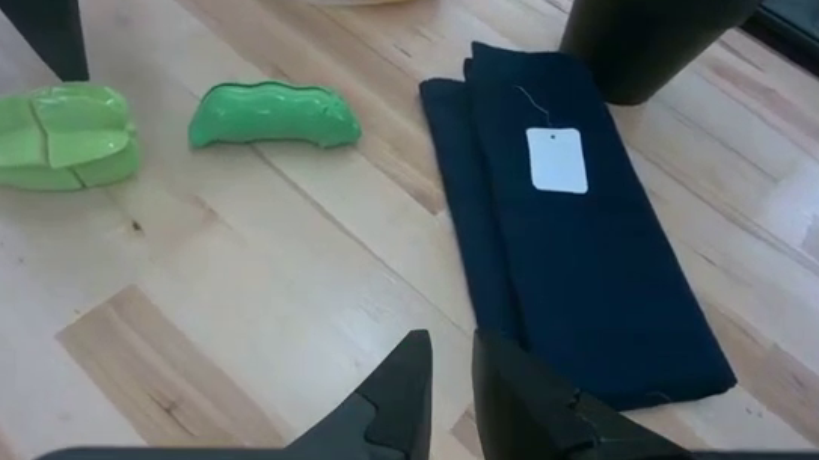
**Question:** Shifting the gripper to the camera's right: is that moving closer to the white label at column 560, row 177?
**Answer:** yes

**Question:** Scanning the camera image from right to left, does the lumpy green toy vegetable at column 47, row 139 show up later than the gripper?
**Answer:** yes

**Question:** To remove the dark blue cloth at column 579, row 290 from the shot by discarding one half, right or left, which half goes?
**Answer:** right

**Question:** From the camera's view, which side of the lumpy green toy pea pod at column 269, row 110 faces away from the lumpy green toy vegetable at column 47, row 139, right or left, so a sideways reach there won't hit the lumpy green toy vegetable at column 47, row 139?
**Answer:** right

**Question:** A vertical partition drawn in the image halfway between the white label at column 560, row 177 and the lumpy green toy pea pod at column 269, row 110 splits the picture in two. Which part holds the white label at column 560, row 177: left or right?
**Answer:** right

